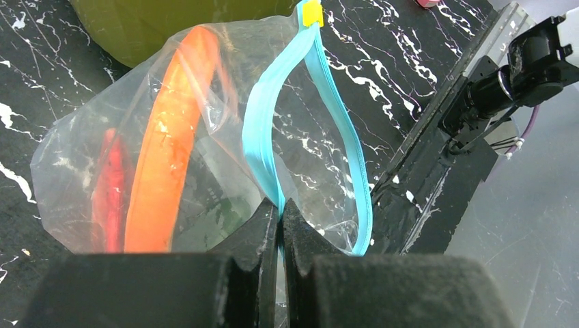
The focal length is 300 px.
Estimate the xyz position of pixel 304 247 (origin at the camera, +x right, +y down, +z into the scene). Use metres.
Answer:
(0.006, 0.023, 0.084)

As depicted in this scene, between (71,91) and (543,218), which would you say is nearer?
(71,91)

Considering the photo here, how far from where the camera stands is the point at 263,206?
0.406 ft

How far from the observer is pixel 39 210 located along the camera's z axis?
26.8 cm

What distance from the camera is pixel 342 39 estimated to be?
43.5 cm

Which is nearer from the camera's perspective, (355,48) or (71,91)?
(71,91)

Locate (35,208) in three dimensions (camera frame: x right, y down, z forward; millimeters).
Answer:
(-228, 38, 268)

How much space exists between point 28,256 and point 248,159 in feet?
0.877

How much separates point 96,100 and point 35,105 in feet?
0.178

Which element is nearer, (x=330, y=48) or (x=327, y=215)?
(x=327, y=215)

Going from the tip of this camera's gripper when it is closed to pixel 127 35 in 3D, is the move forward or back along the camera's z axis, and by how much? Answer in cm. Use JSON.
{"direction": "forward", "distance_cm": 11.0}

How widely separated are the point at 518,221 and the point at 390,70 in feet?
1.029

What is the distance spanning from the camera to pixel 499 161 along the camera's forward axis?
47.9cm

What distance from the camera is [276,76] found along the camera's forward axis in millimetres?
131

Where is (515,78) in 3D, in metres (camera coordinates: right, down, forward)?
(0.314, -0.120, 0.396)

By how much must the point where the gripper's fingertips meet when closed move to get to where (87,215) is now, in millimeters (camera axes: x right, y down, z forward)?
(-182, 27, 125)

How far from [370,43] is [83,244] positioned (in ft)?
1.478

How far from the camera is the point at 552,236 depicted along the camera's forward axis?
0.478 m

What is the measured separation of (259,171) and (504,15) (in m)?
0.722

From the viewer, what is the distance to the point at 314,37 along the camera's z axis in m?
0.149

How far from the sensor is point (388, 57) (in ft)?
1.498

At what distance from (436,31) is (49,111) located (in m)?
0.574

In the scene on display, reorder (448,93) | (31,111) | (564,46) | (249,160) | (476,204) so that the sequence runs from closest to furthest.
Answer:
(249,160) < (31,111) < (564,46) < (476,204) < (448,93)

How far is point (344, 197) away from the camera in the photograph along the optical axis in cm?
37.5

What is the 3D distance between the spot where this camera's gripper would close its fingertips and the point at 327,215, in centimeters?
22.2

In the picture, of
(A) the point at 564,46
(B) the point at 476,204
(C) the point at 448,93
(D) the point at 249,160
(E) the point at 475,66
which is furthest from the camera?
(E) the point at 475,66

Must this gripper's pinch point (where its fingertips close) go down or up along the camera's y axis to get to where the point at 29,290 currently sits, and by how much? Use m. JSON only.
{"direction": "down", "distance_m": 0.088}
